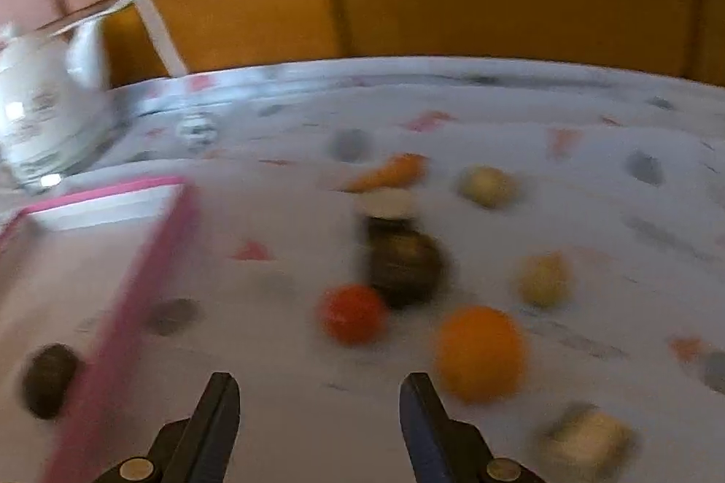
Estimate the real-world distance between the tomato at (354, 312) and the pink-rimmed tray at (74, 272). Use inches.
8.3 inches

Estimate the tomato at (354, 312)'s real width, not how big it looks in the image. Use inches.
1.3 inches

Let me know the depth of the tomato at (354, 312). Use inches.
8.1 inches

